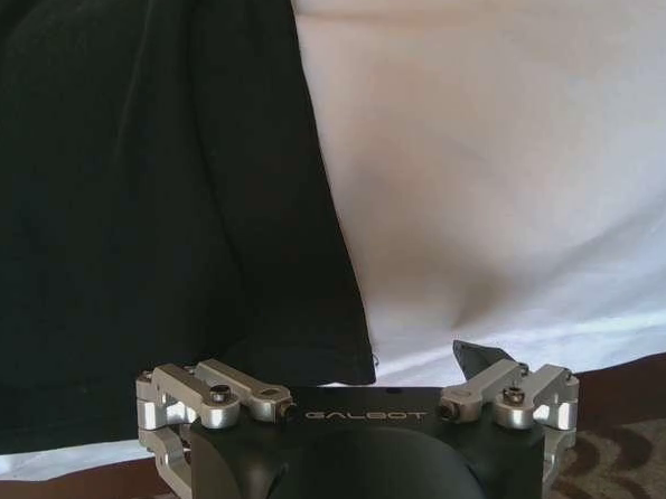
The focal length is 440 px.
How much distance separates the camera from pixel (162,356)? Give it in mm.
approximately 211 mm
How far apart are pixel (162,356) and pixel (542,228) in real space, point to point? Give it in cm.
approximately 18.4 cm
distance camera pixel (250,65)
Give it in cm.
approximately 19.0 cm
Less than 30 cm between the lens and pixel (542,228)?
yes
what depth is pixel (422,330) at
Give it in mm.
approximately 227 mm
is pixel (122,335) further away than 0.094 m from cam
yes
